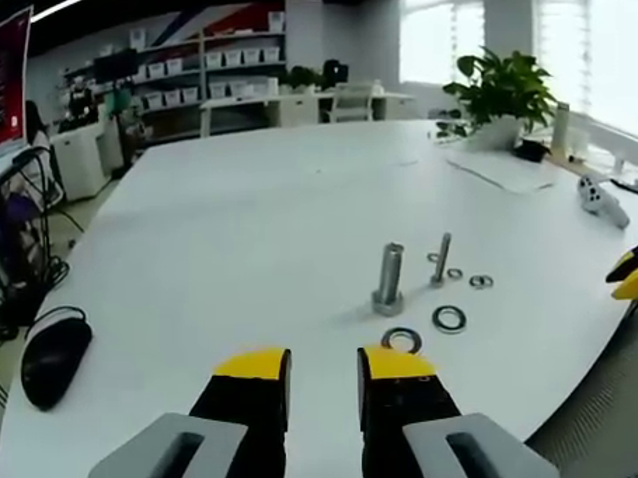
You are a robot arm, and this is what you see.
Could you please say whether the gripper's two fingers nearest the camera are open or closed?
Open, with a gap between them
depth check: the washer located at 400,338 vs the point at 436,55, which is farther
Return JSON.
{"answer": "point at 436,55"}
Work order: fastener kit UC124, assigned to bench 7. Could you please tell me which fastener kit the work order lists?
UC124
Is distance camera to the white desk located at 247,227 smaller than 600 millimeters? Return JSON.
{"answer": true}
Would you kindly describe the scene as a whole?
A gripper with yellow-tipped fingers reaches over a large white table holding two bolts, several metal rings and a black computer mouse. A green potted plant sits towards the back right, near bright windows. Shelves of white bins and another desk are visible in the background.
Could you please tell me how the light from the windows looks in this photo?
Very bright and overexposed
